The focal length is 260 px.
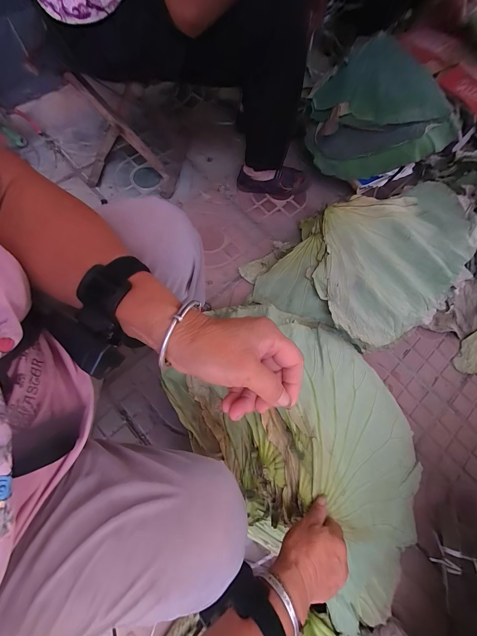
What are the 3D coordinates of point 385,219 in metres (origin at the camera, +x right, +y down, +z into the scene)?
(0.396, -0.264, 0.698)

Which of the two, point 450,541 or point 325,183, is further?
point 325,183

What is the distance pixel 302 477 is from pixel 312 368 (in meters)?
0.204

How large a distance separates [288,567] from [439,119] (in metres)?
0.976

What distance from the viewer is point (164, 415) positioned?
65.0cm

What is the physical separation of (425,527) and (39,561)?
0.750 metres

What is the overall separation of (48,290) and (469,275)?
945 mm

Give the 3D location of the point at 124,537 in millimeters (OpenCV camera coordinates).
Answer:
(-94, 180, 213)

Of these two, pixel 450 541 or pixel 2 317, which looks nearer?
pixel 2 317

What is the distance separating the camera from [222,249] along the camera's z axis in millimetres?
806

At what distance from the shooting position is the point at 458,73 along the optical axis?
2.322ft

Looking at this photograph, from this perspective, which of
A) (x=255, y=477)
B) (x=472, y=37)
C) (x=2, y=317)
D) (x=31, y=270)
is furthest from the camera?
(x=472, y=37)

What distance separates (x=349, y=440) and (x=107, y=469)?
0.416 m

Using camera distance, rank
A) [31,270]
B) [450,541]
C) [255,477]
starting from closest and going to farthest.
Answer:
[31,270]
[255,477]
[450,541]

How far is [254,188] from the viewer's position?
863 mm

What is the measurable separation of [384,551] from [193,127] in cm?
132.3

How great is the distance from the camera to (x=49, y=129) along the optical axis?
90.0 centimetres

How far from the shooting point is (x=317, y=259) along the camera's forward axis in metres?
0.699

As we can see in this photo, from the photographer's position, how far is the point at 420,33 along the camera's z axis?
67.2cm

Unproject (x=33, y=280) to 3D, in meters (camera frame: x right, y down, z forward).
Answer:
(-0.183, -0.034, 0.231)

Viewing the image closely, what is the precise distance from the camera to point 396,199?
717 mm

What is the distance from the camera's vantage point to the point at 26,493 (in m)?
0.216
